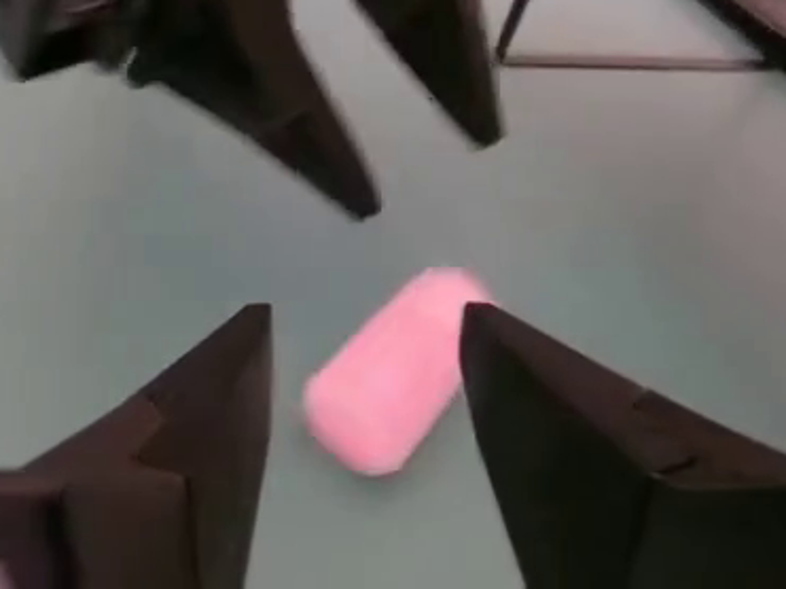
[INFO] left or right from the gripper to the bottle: right
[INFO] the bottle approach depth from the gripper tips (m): 0.064
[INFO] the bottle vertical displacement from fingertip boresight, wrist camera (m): 0.051 down
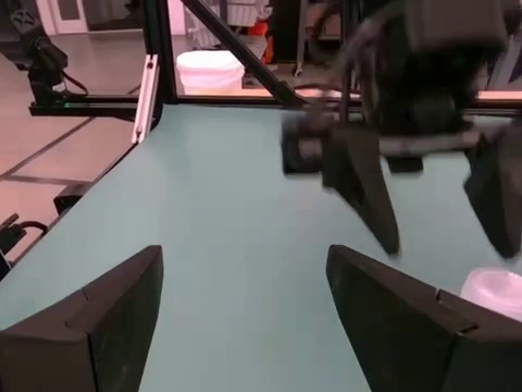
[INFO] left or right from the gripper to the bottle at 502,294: right
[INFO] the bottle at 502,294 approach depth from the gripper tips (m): 0.057
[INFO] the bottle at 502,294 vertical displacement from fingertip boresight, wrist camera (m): 0.055 down
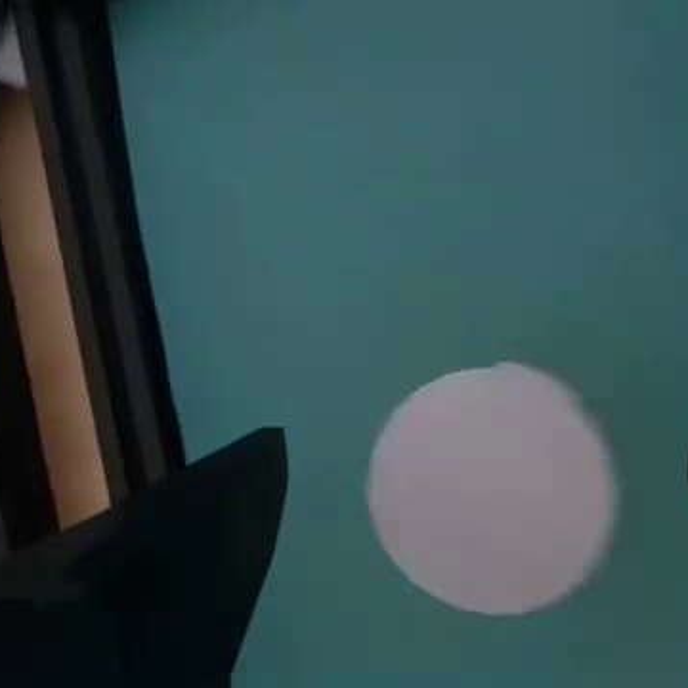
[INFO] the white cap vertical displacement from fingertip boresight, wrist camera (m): 0.003 down
